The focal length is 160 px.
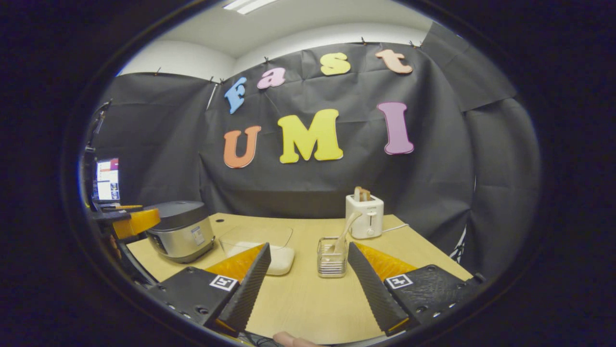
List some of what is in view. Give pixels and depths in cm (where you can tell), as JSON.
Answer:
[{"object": "white toaster", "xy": [365, 214]}, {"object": "wooden table", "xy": [308, 298], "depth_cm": 25.5}, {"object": "dark-lidded rice cooker", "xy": [182, 231], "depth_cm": 33.1}, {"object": "wire chopstick holder", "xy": [332, 257]}, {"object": "wooden spoon", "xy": [345, 232], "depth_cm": 37.5}]

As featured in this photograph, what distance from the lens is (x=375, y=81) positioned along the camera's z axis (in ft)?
2.061

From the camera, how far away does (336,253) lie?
325mm

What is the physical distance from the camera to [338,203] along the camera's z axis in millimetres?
802

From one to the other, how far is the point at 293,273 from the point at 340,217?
20.26 inches

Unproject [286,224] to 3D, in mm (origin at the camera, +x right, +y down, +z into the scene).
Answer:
(-96, 210, 797)

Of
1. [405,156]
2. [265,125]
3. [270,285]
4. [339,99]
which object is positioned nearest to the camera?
[270,285]

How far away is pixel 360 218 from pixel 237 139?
957 mm

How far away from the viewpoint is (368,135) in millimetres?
685

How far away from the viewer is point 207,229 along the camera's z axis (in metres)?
0.440

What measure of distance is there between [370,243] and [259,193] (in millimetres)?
701

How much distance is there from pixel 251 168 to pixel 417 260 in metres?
0.983

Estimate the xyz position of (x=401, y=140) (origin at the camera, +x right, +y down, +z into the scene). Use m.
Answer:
(0.458, -0.256, 0.625)

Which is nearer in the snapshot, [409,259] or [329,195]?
[409,259]

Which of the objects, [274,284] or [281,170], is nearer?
[274,284]

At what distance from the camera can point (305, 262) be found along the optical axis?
0.418 m

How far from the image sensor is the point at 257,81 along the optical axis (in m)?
0.926

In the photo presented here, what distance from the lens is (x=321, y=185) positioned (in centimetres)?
81.3
